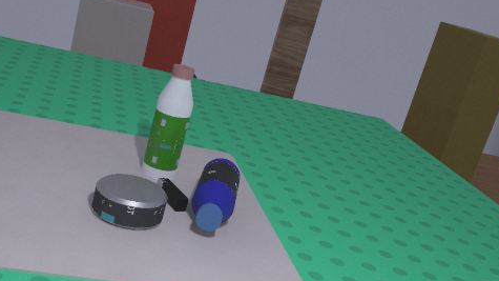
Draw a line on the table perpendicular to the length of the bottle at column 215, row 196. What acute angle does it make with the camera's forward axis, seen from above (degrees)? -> 87
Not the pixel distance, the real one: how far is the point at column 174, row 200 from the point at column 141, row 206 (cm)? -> 9.4
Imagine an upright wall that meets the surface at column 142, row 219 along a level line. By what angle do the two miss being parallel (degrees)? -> 0
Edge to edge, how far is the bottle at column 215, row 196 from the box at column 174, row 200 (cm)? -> 0.6
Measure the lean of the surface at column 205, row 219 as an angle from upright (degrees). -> 0
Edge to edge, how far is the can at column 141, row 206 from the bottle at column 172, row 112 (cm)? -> 9.0
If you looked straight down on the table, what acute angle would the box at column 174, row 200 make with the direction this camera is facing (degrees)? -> 37
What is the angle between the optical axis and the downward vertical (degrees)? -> 74
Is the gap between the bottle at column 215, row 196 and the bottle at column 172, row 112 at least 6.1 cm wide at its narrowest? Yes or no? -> No
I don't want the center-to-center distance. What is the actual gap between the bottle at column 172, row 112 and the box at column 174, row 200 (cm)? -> 3.3
